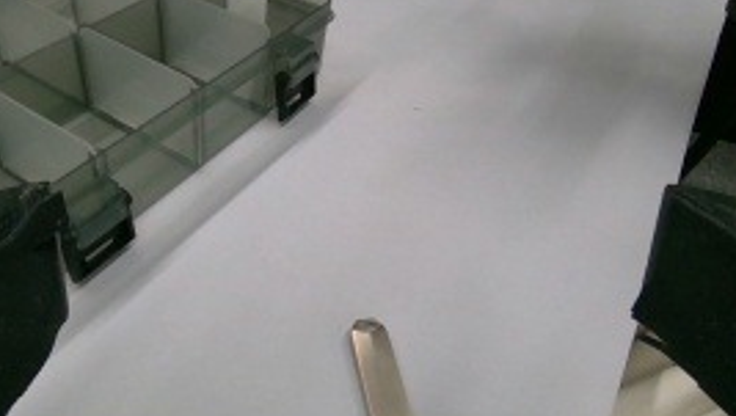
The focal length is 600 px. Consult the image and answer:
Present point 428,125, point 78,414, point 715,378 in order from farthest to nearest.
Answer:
point 428,125 → point 78,414 → point 715,378

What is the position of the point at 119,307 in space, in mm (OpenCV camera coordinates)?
(-83, 33, 194)

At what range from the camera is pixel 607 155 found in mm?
301

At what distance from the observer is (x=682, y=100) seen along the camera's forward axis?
35.0cm

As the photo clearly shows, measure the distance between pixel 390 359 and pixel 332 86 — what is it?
0.158 meters

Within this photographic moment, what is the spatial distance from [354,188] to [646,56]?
234mm

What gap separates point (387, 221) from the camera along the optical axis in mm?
243

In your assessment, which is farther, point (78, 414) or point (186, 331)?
point (186, 331)

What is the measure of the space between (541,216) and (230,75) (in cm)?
14.2

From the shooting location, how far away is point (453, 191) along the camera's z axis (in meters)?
0.263

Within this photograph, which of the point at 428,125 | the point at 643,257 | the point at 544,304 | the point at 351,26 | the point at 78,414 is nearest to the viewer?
the point at 78,414

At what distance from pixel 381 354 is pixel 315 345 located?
22 mm

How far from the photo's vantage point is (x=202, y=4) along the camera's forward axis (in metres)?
0.257

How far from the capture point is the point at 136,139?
0.196 meters

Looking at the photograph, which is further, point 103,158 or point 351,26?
point 351,26

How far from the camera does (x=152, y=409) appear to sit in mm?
172

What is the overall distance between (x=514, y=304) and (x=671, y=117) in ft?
0.579

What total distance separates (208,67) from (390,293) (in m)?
0.141

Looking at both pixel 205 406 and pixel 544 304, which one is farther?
pixel 544 304

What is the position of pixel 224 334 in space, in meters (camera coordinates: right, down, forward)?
(-0.047, 0.042, 0.193)

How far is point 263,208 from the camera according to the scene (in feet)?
0.778

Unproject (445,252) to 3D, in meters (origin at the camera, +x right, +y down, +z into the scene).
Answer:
(0.029, 0.017, 0.237)

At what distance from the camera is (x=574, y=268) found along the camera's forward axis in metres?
0.243
